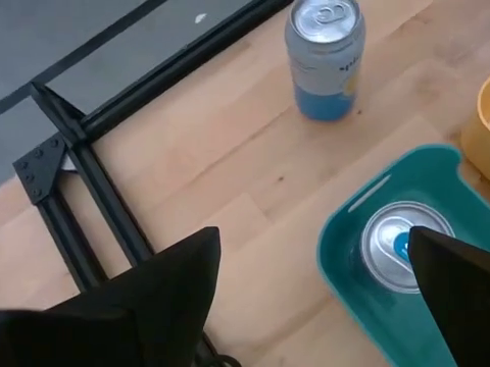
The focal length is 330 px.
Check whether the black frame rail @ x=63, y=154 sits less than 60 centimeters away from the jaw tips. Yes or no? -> yes
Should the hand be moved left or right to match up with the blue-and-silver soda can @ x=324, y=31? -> right
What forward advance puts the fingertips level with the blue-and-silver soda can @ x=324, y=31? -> ~7.0 inches
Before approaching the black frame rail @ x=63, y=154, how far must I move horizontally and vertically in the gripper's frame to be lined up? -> left 10.3 inches, then down 1.4 inches
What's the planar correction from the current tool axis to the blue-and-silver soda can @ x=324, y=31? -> right 0.7 inches, then up 3.2 inches
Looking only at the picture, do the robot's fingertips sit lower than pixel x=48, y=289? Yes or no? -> no
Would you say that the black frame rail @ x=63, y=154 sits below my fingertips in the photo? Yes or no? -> no
